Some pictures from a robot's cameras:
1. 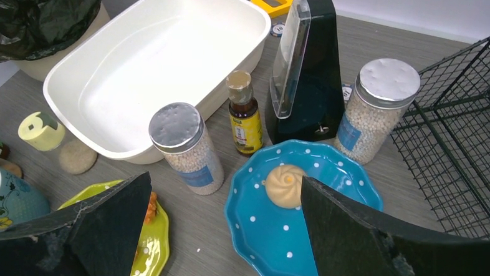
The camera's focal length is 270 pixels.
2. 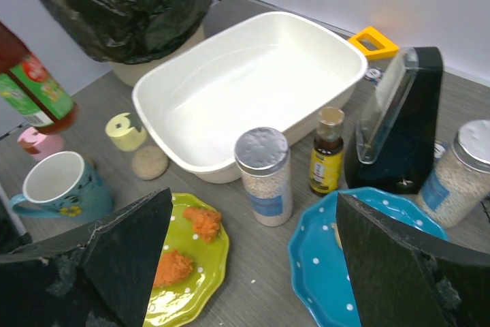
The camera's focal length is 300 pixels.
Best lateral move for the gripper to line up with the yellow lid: left.
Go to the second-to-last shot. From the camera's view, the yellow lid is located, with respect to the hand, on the left.
